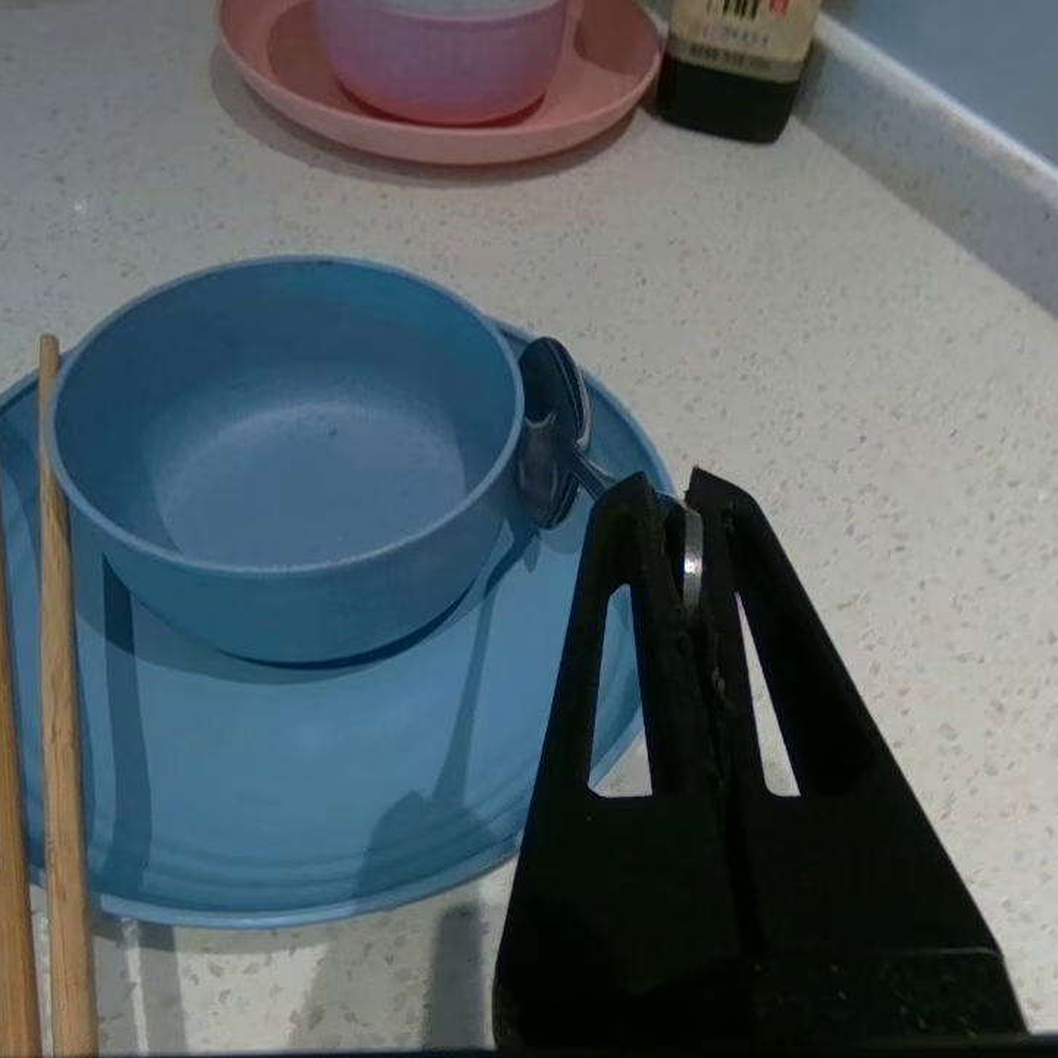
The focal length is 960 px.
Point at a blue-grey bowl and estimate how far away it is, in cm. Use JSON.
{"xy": [284, 454], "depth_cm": 27.0}
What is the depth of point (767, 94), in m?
0.41
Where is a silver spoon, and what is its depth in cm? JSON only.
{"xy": [554, 426], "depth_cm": 24.6}
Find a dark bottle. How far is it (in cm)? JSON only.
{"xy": [733, 66], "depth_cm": 39.7}
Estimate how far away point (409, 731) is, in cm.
23.0
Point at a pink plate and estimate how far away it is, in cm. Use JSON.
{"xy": [609, 88], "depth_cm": 41.0}
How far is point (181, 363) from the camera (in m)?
0.26
